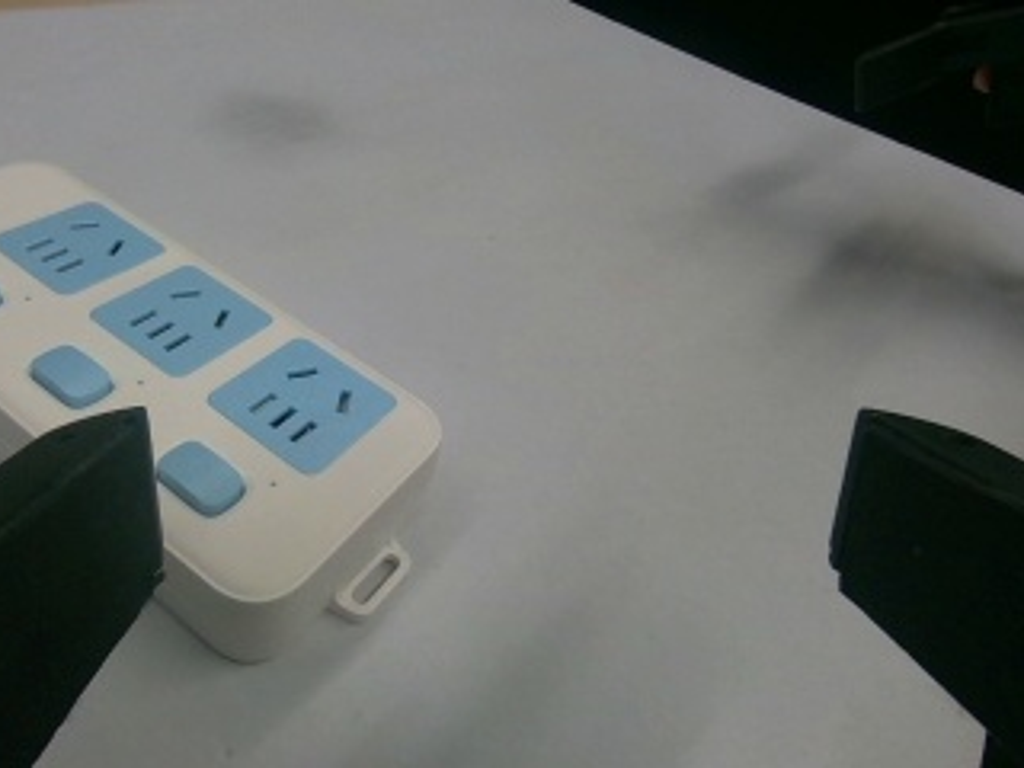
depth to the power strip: 17.4 centimetres
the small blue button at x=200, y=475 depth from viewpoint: 14.8 centimetres
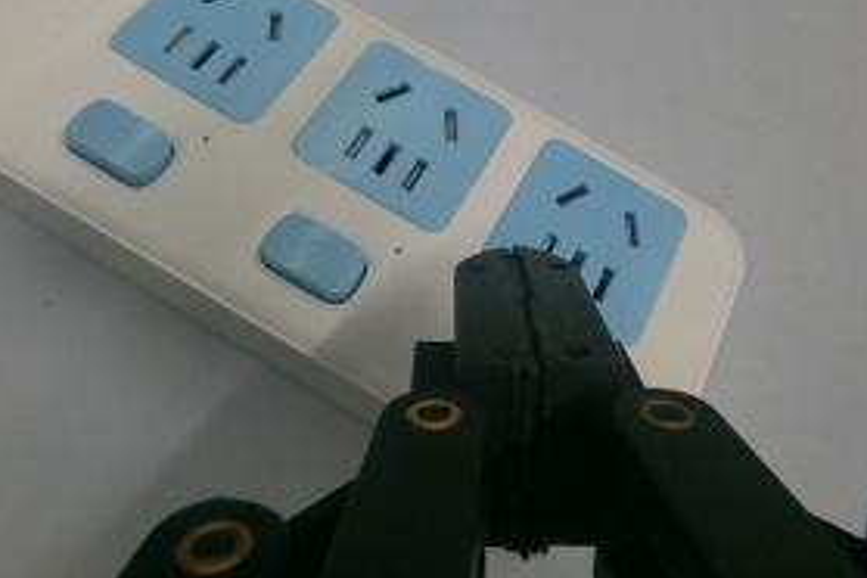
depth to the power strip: 12.9 centimetres
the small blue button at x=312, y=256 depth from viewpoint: 12.2 centimetres
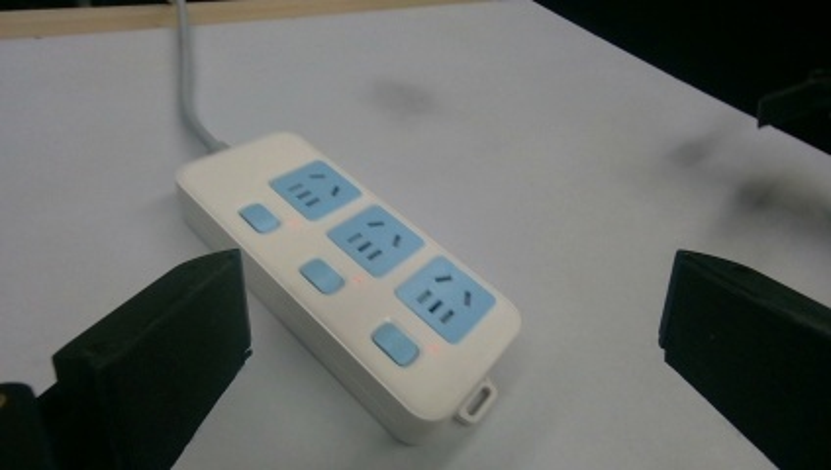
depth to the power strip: 17.2 centimetres
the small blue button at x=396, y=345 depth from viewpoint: 16.4 centimetres
